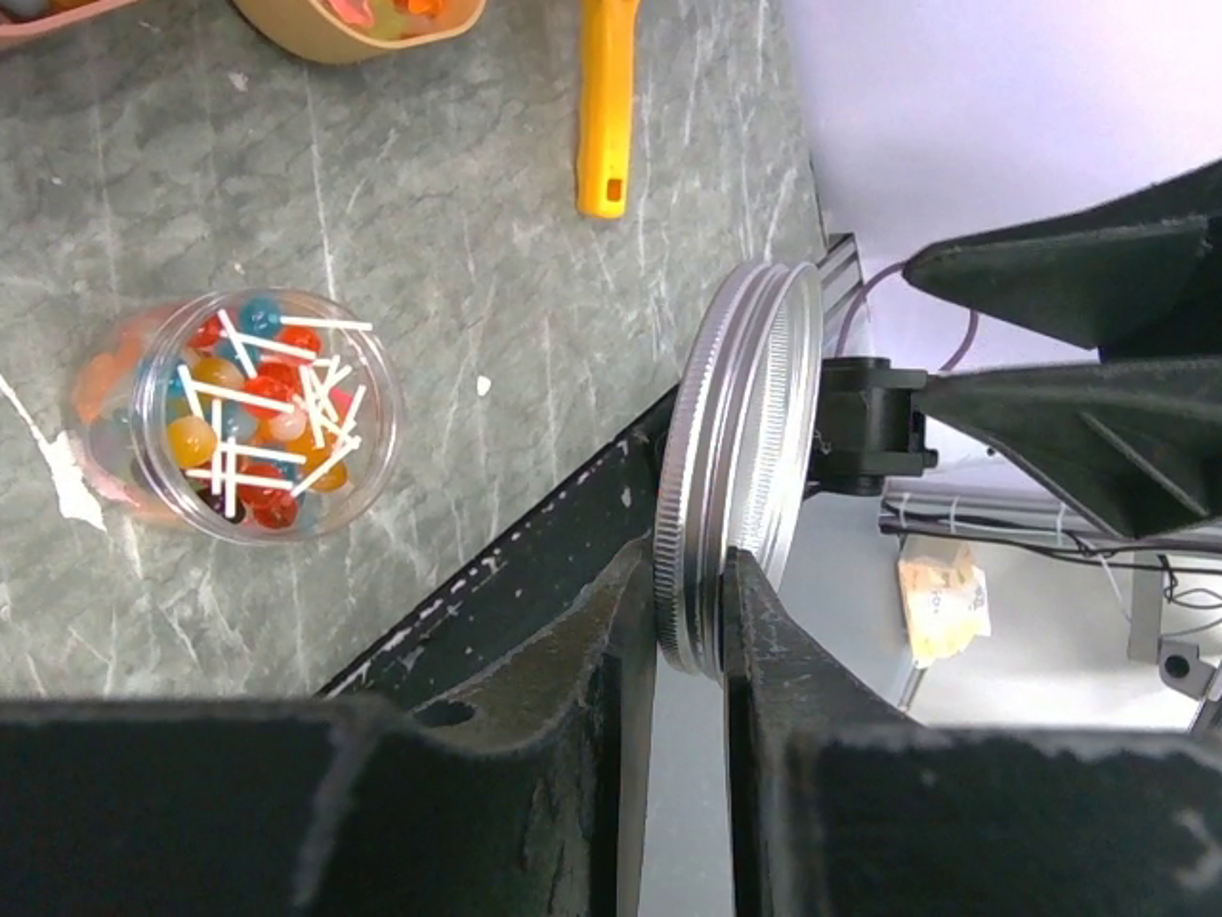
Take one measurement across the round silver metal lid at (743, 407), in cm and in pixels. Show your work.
Actual size ≈ 7.7 cm
Edge pixels: (700, 671), (768, 264)
Size in the image = √((768 - 700)² + (671 - 264)²) = 413 px
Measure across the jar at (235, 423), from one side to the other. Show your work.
Actual size ≈ 7.6 cm
Edge pixels: (235, 291), (235, 541)
Size in the image = 541 - 291 = 250 px
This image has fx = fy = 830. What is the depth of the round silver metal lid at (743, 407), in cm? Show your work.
Depth = focal length × actual size / size in the image = 830 × 7.7 / 413 = 15.5 cm
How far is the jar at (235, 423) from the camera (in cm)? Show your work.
Depth = focal length × actual size / size in the image = 830 × 7.6 / 250 = 25.2 cm
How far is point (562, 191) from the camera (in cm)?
45.1
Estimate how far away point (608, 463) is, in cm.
49.3
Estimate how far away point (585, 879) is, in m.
0.069
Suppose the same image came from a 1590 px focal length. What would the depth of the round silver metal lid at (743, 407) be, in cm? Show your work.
Depth = focal length × actual size / size in the image = 1590 × 7.7 / 413 = 29.6 cm
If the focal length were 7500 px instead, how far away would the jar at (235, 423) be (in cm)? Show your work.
Depth = focal length × actual size / size in the image = 7500 × 7.6 / 250 = 228.0 cm
